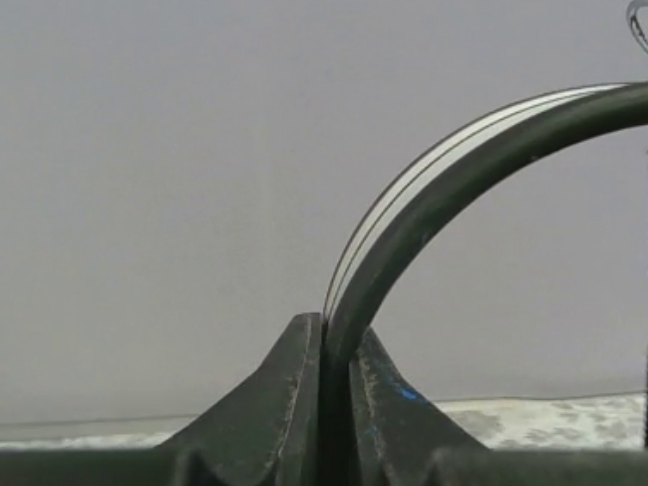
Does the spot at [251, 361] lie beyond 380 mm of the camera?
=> yes
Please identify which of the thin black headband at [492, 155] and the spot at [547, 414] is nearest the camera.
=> the thin black headband at [492, 155]
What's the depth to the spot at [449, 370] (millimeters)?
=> ~754 mm
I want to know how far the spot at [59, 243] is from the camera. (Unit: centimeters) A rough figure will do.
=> ~60 cm
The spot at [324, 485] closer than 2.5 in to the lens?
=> no
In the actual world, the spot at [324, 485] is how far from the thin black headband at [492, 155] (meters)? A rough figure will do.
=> ~0.07 m
